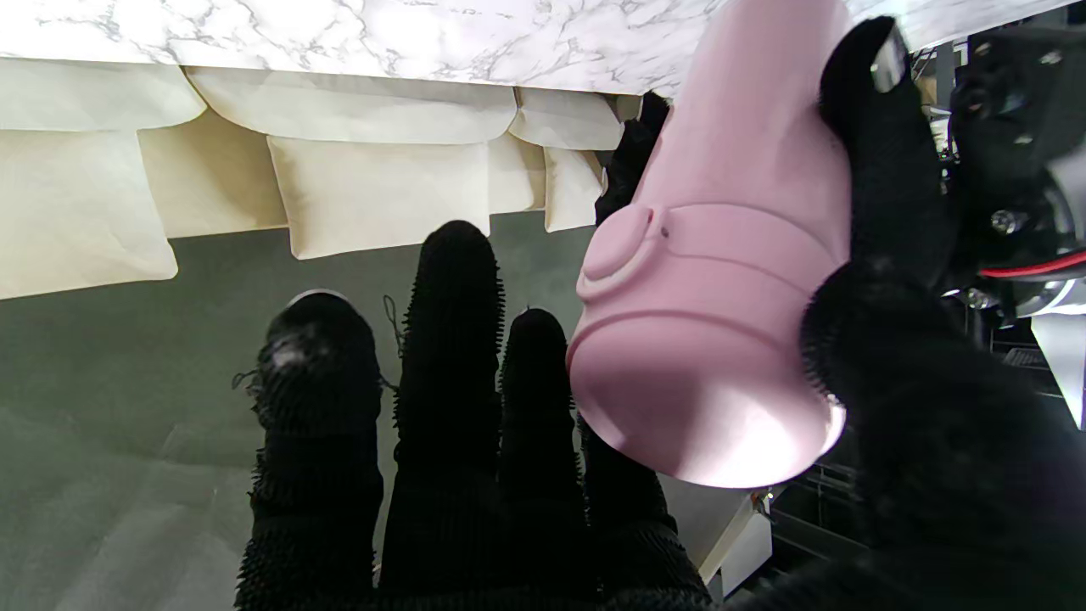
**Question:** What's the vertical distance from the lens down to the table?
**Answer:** The camera is 17.2 centimeters above the table.

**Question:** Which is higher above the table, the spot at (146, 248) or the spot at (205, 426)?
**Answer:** The one that's higher is the spot at (205, 426).

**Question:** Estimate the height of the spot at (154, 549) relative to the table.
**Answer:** Relative to the table, the height of the spot at (154, 549) is 42.8 centimeters.

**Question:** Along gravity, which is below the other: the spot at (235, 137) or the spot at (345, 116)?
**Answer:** Of the spot at (235, 137) and the spot at (345, 116), the spot at (345, 116) is lower.

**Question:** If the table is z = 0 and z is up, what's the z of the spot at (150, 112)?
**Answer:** Measured up from the table, the spot at (150, 112) is at 0.0 centimeters.

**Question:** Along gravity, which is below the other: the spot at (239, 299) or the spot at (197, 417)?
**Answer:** Of the spot at (239, 299) and the spot at (197, 417), the spot at (239, 299) is lower.

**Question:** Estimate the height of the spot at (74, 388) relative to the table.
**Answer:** Relative to the table, the height of the spot at (74, 388) is 25.1 centimeters.

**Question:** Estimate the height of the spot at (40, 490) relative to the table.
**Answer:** Measured up from the table, the spot at (40, 490) is at 33.1 centimeters.

